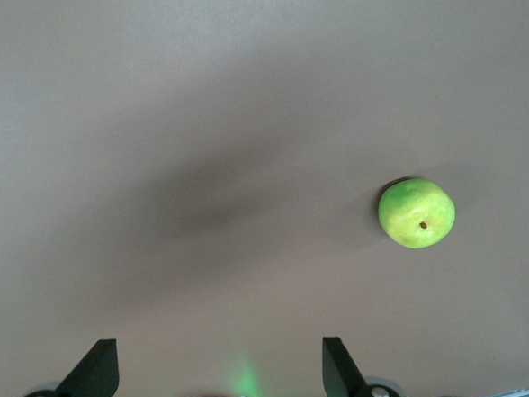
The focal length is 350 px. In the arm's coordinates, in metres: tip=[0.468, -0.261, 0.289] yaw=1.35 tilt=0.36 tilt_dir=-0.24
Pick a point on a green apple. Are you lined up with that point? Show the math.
Green apple: pixel (416, 209)
Where the gripper would land: (233, 156)
Offset right in the picture ≈ 0.208 m
Offset up in the picture ≈ -0.046 m
Picture right, in the arm's axes = (cos(yaw), sin(yaw)) = (cos(1.35), sin(1.35)) = (0.219, 0.976)
Picture up, in the arm's axes = (-sin(yaw), cos(yaw)) = (-0.976, 0.219)
Move = offset right * picture right + offset up * picture up = 0.208 * (0.219, 0.976) + (-0.046) * (-0.976, 0.219) = (0.090, 0.193) m
Goal = tip + move = (0.468, -0.261) + (0.090, 0.193) = (0.558, -0.068) m
Length of the move = sqrt(0.090^2 + 0.193^2) = 0.213 m
Lined up (within 0.02 m)? 0.213 >= 0.02, so no
